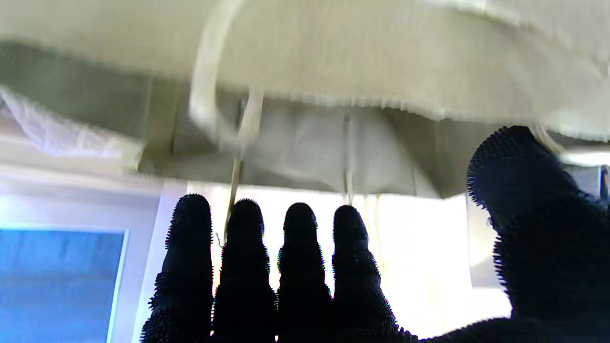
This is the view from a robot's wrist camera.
### Along the viewing direction, how far away is the spot at x=45, y=216? Use cm. No need to be exact. Return JSON.
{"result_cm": 29}

### Along the viewing direction, how far away is the spot at x=56, y=274? Use cm. No need to be exact. Return JSON.
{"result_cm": 28}

### Along the viewing direction, how far away is the spot at x=122, y=272? Use cm. No need to be exact. Return JSON.
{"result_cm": 31}

### Along the viewing direction, how far away is the spot at x=108, y=247? Use cm. No need to be exact. Return JSON.
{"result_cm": 31}

